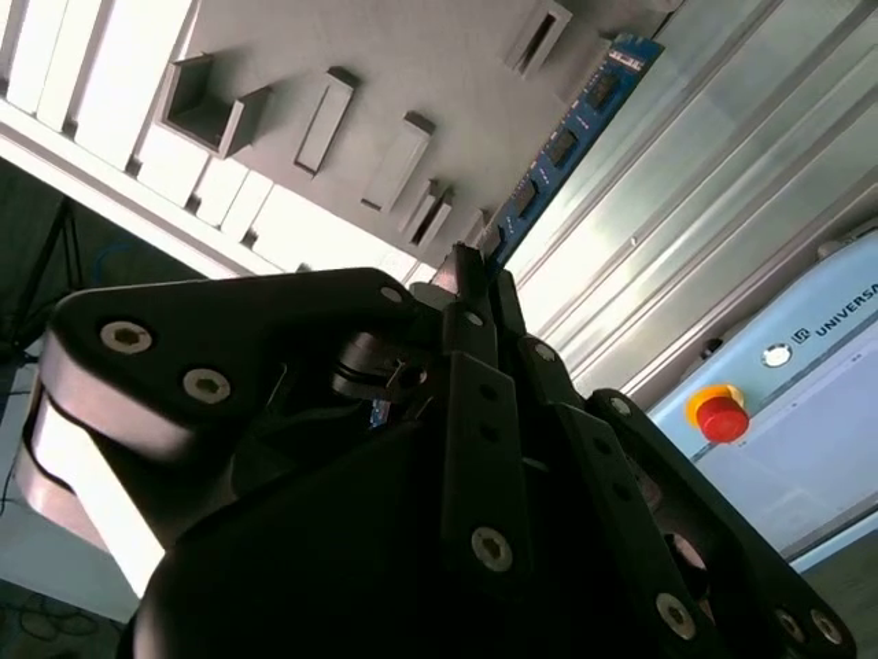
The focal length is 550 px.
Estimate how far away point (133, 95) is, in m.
0.31
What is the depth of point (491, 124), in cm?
29.9
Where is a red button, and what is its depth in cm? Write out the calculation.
Location: (723, 422)
Opposite edges: (711, 398), (733, 441)
Size in the image = √((733 − 711)² + (441 − 398)²) = 48 px
Actual size ≈ 3.0 cm
Distance from the camera = focal length × actual size ÷ size in the image = 550 × 3.0 ÷ 48 = 34.4 cm
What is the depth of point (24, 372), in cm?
134.4
